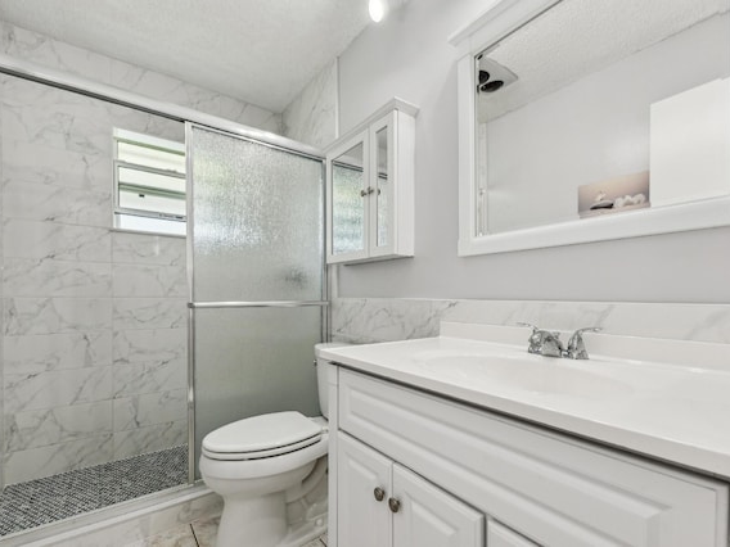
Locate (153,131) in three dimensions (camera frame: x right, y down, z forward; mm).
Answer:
(-1430, -959, 2361)

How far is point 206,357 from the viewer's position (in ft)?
5.38

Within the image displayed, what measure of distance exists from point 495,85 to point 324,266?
1276 millimetres

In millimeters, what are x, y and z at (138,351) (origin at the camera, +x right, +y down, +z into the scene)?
(-1449, 496, 2228)

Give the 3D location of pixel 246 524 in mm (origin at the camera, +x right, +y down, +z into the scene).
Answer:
(-445, 939, 1307)

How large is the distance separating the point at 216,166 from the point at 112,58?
130 centimetres

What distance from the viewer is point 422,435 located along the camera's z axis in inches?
28.6

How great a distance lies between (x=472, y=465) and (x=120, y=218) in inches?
97.3

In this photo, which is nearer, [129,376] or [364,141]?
[364,141]

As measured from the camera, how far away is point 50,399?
196 cm

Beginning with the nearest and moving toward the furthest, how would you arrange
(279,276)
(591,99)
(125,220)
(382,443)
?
(382,443), (591,99), (279,276), (125,220)

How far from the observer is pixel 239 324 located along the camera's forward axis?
1.75 metres

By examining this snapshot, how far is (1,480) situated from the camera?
5.78 feet

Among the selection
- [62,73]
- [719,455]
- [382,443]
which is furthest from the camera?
[62,73]

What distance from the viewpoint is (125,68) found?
2245 millimetres

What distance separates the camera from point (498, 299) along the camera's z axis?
1205 millimetres

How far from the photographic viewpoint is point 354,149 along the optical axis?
1.81 metres

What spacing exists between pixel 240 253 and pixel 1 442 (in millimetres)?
1565

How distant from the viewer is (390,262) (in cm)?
170

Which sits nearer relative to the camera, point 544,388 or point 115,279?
point 544,388

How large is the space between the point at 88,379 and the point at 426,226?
7.05 ft

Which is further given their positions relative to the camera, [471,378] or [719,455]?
[471,378]

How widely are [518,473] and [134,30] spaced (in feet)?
8.76
